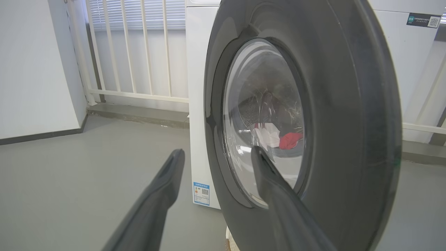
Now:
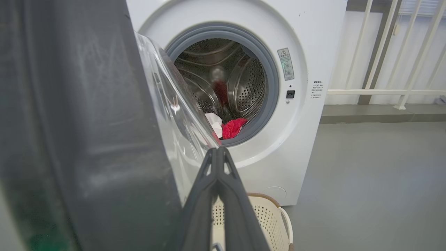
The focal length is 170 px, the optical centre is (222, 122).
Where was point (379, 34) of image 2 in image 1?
out of view
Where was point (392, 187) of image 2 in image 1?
out of view
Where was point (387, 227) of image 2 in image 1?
out of view
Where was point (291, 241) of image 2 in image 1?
out of view
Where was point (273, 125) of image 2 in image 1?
hidden
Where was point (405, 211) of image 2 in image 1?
out of view
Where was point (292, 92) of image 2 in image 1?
hidden
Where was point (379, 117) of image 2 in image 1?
out of view
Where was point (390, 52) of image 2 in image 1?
out of view
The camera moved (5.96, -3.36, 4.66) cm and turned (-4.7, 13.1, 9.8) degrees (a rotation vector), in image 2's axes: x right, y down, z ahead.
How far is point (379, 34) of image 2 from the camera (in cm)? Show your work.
Match in image 1: out of view, so can't triangulate
Depth: about 112.0 cm
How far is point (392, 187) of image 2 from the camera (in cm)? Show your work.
Match in image 1: out of view, so can't triangulate
Depth: about 70.6 cm
